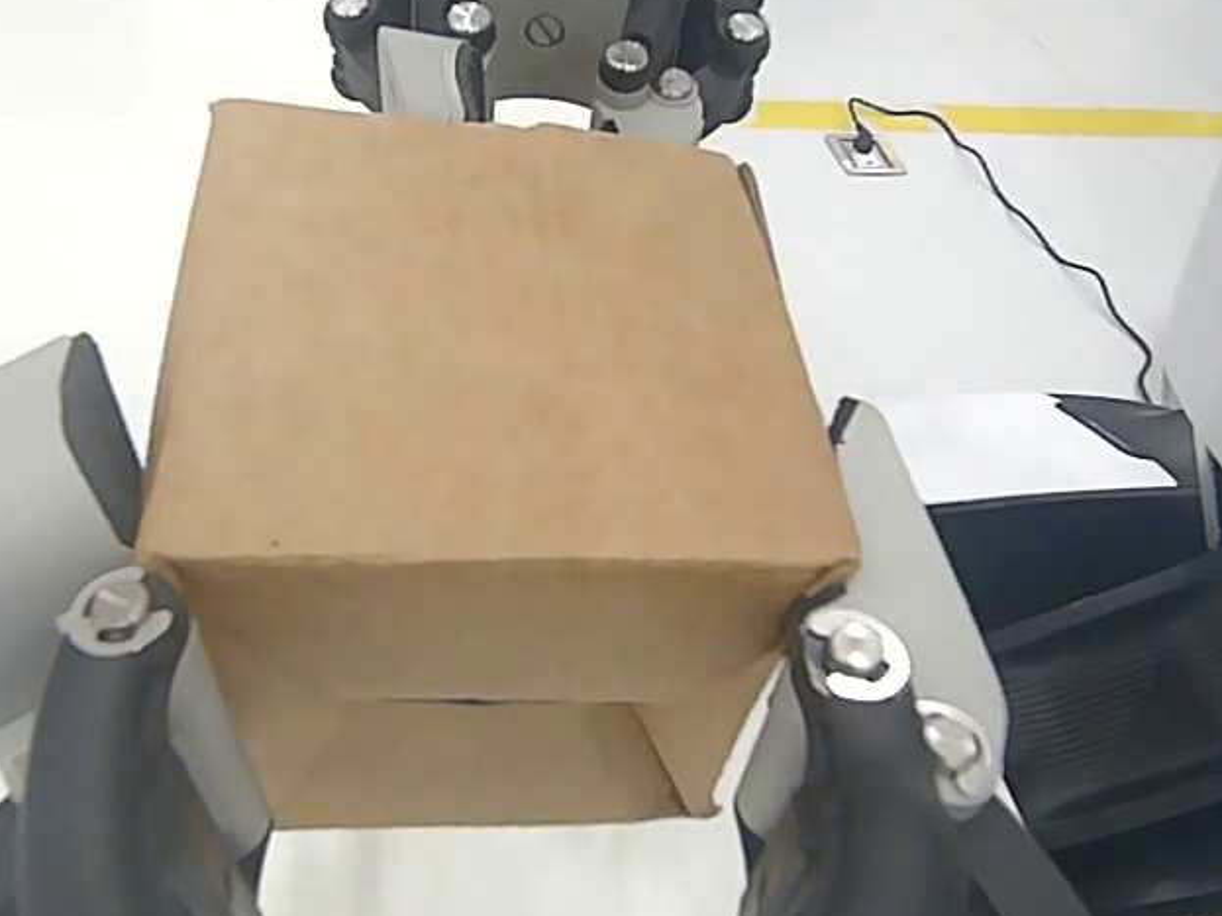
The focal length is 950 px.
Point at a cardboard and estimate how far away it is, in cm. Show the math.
Pixel: (493, 512)
Endpoints: (152, 453), (850, 513)
Apparent span = √((850 − 152)² + (513 − 453)²) = 701 px
Physical span ≈ 7.1 cm
Depth = focal length × physical span ÷ apparent span = 950 × 7.1 ÷ 701 = 9.6 cm
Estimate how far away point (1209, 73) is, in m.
2.115
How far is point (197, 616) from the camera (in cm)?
9.4
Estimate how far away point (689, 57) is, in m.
0.198
